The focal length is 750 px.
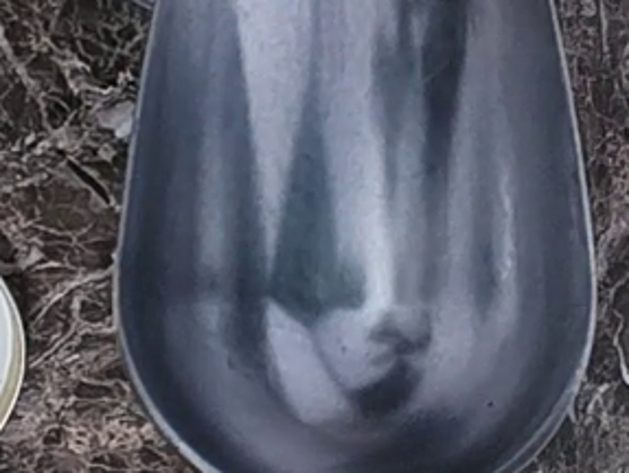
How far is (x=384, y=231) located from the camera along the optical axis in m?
0.092

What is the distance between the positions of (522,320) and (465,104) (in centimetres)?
2.8

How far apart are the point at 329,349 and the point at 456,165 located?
0.028 meters

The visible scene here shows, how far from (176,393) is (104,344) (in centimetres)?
13.8

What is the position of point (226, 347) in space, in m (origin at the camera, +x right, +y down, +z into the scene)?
(-0.011, 0.013, 0.089)

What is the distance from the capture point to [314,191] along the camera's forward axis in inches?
3.61

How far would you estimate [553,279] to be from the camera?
92 millimetres

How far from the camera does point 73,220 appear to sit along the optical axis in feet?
0.654

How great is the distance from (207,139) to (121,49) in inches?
4.37

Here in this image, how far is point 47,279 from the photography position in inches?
7.92

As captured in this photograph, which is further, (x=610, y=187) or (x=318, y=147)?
(x=610, y=187)

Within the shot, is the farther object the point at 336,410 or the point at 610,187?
the point at 610,187

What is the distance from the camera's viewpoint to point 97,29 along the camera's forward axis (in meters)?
0.184

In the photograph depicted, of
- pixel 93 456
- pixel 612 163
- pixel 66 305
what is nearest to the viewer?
pixel 66 305

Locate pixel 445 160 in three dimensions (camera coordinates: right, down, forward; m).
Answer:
(0.016, -0.009, 0.092)

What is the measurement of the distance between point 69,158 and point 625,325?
29.0 cm

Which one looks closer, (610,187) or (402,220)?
(402,220)

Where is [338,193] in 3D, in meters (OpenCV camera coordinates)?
(0.003, -0.005, 0.092)

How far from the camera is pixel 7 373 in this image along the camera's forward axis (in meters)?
0.200

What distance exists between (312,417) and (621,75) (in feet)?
0.856

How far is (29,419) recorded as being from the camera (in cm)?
21.3

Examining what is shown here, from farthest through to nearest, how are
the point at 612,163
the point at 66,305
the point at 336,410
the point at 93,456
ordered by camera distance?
1. the point at 612,163
2. the point at 93,456
3. the point at 66,305
4. the point at 336,410

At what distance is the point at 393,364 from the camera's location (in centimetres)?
9.0
